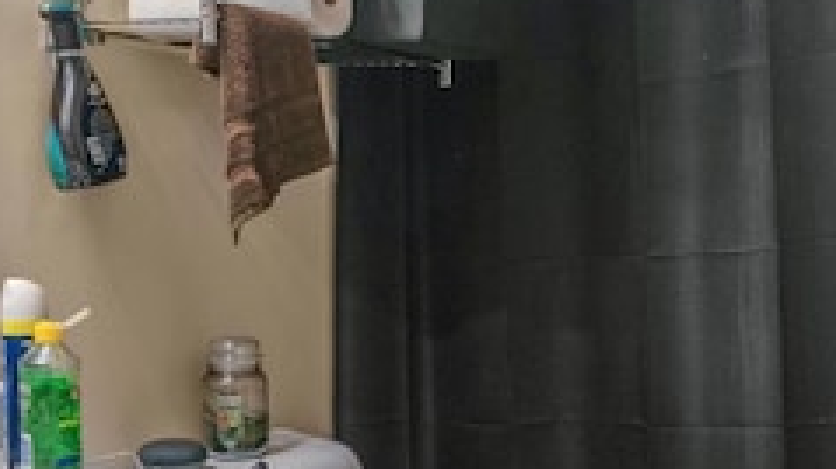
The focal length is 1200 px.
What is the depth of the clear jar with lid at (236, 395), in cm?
163.9
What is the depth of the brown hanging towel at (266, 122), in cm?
140.5
